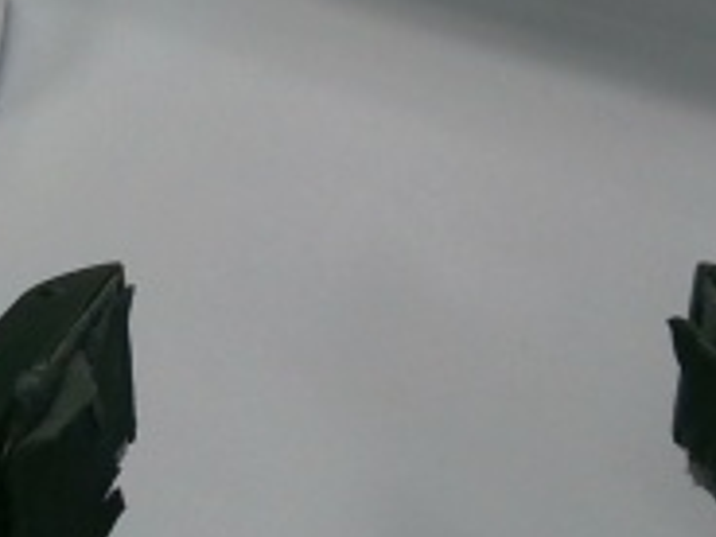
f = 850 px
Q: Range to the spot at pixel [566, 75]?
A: 25.2 centimeters
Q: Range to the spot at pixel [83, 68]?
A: 32.6 centimeters
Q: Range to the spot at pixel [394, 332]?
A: 22.2 centimeters
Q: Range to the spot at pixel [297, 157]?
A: 26.7 centimeters
